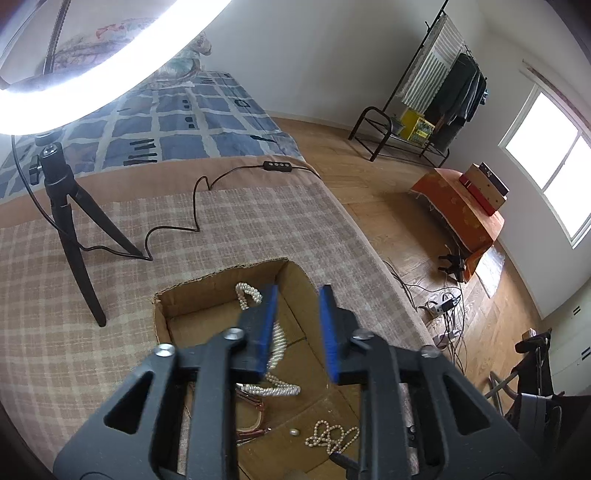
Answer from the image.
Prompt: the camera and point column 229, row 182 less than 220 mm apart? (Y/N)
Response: N

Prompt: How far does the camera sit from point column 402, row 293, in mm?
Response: The camera is 391 mm from point column 402, row 293.

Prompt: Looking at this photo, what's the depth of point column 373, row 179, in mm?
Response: Roughly 1460 mm from the viewpoint.

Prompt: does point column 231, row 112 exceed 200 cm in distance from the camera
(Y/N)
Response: N

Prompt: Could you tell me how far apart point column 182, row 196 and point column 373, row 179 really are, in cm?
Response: Just about 135.7 cm.

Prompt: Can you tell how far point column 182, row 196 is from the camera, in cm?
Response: 35.2 cm from the camera.

